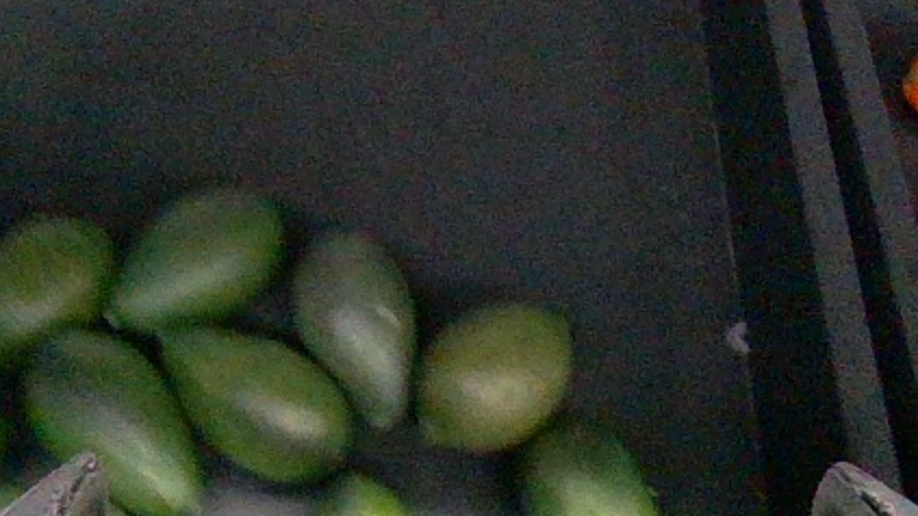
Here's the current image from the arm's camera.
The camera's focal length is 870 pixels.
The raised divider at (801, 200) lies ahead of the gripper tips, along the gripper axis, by 37.0 centimeters.
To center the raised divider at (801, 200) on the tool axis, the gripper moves 22.2 centimeters right and 12.5 centimeters down.
